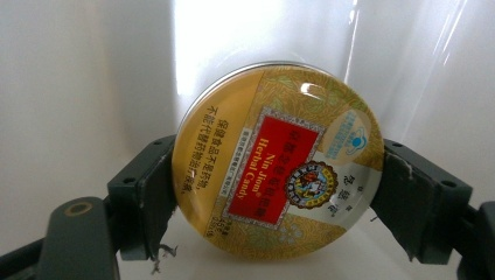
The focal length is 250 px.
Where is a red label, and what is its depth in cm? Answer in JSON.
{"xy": [283, 147], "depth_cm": 7.9}
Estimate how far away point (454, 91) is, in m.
0.128
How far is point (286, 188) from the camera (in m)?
0.084
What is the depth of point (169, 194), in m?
0.085
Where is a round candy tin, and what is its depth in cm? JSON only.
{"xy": [277, 161], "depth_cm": 8.1}
